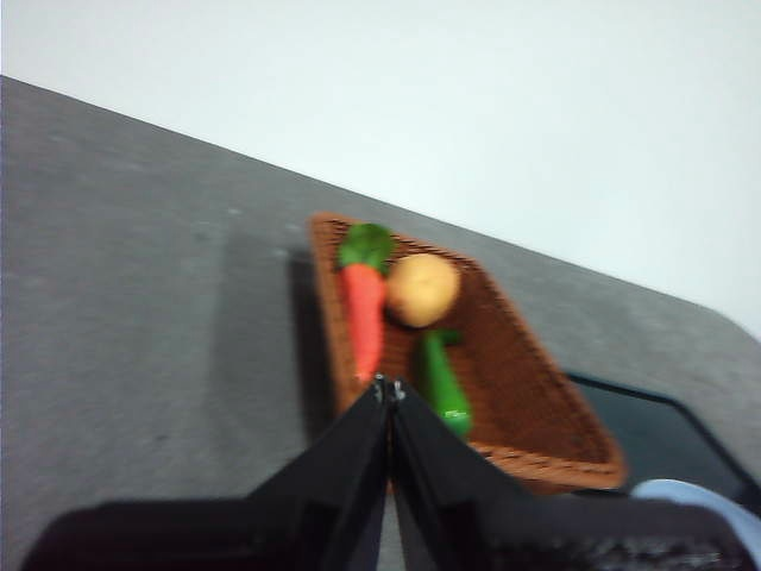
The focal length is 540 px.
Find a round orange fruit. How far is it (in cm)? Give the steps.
Location: (422, 289)
Edge pixels: (423, 253), (423, 326)
Apparent size = 326 - 253 = 73 px
Real size ~ 6.7 cm
Depth = focal length * real size / apparent size = 540 * 6.7 / 73 = 49.6 cm
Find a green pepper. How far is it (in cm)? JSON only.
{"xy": [442, 381], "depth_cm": 37.9}
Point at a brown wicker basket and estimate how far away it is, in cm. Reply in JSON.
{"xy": [523, 457], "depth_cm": 30.9}
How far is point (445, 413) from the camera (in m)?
0.354
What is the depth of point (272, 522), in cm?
5.4
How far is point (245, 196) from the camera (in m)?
0.615
